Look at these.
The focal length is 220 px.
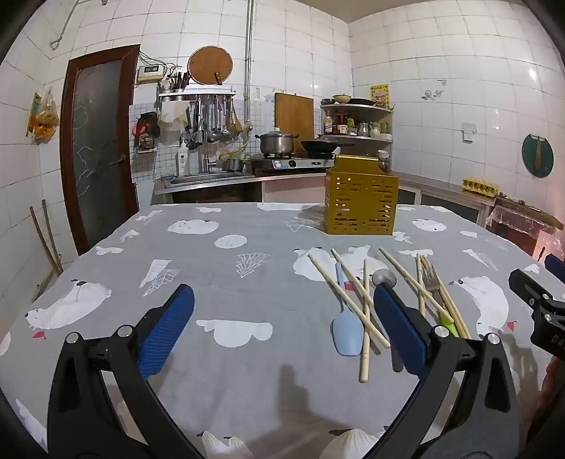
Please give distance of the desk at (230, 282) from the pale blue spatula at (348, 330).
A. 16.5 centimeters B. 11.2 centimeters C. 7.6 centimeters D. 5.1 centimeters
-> A.
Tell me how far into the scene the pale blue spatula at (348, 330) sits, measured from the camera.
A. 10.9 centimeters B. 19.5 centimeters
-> B.
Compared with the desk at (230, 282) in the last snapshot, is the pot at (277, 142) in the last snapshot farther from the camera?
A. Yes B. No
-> A.
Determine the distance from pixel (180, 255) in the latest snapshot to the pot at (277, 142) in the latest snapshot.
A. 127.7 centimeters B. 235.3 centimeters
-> A.
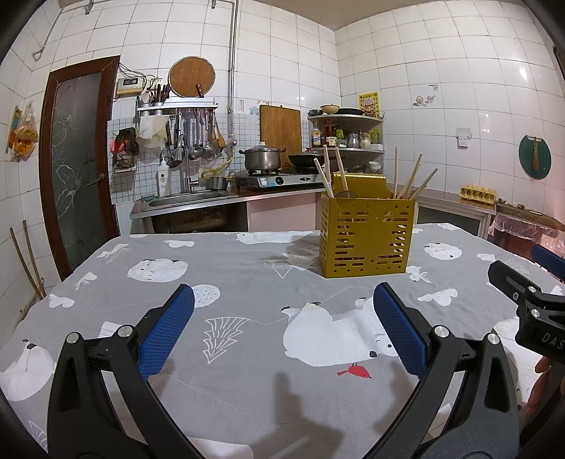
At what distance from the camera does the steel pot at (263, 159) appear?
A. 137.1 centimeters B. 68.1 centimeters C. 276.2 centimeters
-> A.
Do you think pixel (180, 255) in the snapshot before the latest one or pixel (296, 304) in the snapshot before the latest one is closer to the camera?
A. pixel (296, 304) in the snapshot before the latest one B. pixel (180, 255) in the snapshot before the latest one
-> A.
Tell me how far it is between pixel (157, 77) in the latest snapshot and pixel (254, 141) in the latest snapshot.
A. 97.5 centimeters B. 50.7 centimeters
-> A.
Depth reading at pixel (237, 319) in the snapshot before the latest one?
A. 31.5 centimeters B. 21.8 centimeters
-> B.
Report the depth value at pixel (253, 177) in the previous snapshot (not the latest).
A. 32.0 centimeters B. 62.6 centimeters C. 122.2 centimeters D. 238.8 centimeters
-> C.
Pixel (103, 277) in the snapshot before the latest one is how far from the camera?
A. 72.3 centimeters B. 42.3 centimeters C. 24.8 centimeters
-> C.
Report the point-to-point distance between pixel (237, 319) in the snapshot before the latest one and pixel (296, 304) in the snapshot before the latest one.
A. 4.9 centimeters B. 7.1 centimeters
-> B.
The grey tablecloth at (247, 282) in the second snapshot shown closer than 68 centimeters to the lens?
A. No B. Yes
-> B.
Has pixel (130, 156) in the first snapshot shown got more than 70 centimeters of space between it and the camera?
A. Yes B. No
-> A.
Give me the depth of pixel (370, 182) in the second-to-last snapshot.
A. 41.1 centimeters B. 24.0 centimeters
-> A.
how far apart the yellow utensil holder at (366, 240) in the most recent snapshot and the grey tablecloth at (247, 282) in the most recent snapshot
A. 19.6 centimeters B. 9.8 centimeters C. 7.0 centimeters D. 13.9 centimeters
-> A.
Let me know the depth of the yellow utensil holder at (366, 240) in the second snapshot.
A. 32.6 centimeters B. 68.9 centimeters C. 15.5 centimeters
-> A.
